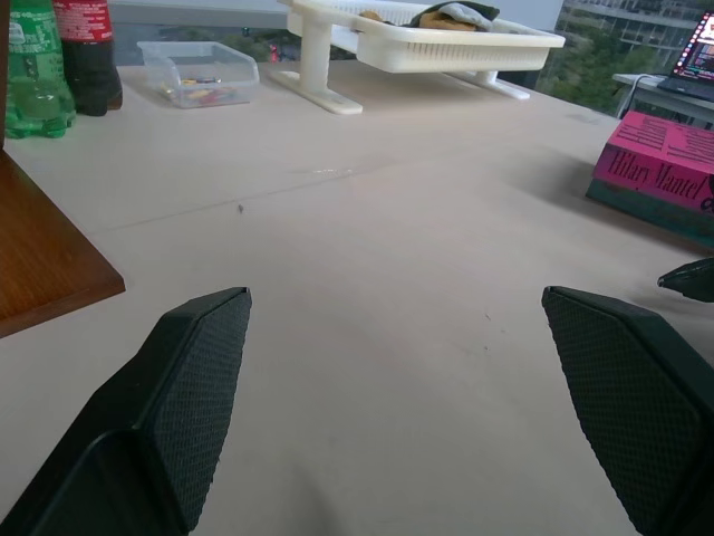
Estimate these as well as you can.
Pixel [443, 382] from pixel [216, 331], distance? (Unit: cm) -> About 14.4 centimeters, straight-line.
Pixel [364, 208] from pixel [375, 481], distance? (Unit: cm) -> About 21.2 centimeters, straight-line.
Pixel [322, 65] from pixel [319, 332], distance? (Unit: cm) -> About 44.5 centimeters, straight-line.
